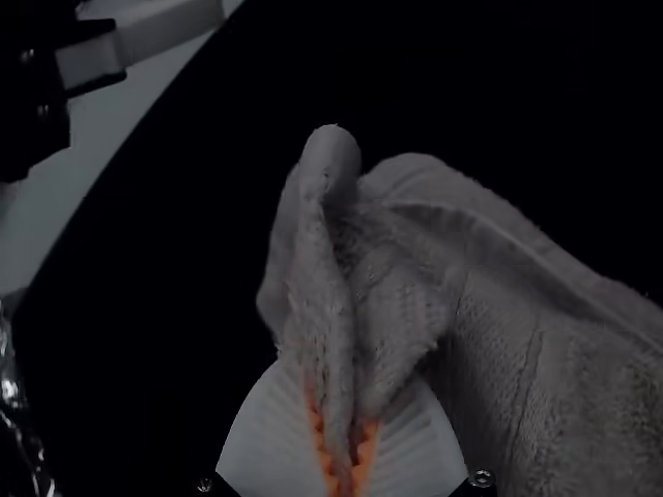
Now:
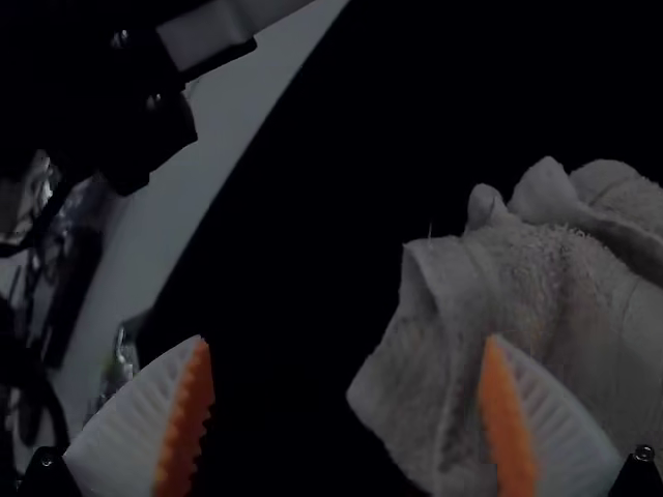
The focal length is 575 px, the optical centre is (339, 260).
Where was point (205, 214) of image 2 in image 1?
[77, 207]
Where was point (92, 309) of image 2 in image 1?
out of view
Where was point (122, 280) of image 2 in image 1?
[2, 268]
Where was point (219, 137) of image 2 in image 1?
[96, 138]
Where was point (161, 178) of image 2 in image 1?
[42, 175]
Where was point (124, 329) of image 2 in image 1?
[2, 306]
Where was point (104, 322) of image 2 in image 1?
out of view
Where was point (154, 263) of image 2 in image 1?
[31, 252]
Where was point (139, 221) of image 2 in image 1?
[20, 214]
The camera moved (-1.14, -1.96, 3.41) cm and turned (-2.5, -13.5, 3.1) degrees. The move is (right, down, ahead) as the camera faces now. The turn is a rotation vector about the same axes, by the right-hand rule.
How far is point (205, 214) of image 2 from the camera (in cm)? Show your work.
Match in image 1: (77, 207)
Lens distortion: too large to triangulate
Estimated depth ~ 43.6 cm
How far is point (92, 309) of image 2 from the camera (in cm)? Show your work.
Match in image 1: out of view, so can't triangulate
Estimated depth ~ 62.8 cm
